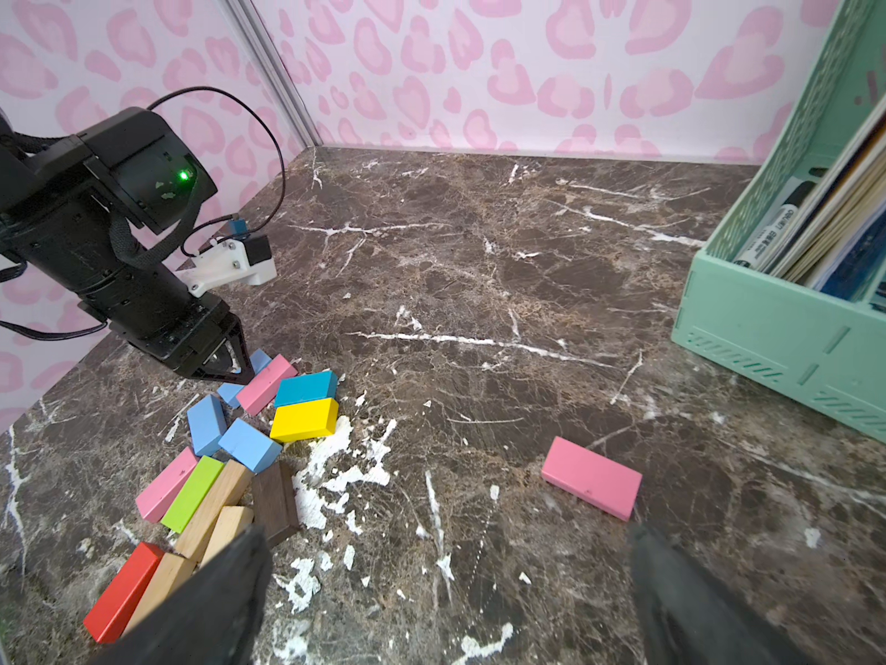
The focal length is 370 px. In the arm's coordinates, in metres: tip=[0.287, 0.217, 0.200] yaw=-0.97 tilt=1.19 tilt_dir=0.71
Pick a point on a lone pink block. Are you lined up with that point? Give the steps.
Lone pink block: pixel (590, 479)
Where the gripper would land if it went straight down: (530, 626)
Gap right in the image: about 0.053 m
Gap up in the image: about 0.074 m
Image right, in the arm's axes = (cos(yaw), sin(yaw)) = (cos(-0.97), sin(-0.97)) = (0.565, -0.825)
Image up, in the arm's axes = (-sin(yaw), cos(yaw)) = (0.825, 0.565)
Move = gap right * image right + gap up * image up = 0.053 * (0.565, -0.825) + 0.074 * (0.825, 0.565) = (0.091, -0.002) m
New position = tip + move = (0.287, 0.217) + (0.091, -0.002) = (0.378, 0.215) m
Length of the move = sqrt(0.091^2 + (-0.002)^2) = 0.091 m
Lined up (within 0.02 m)? 0.091 >= 0.02, so no
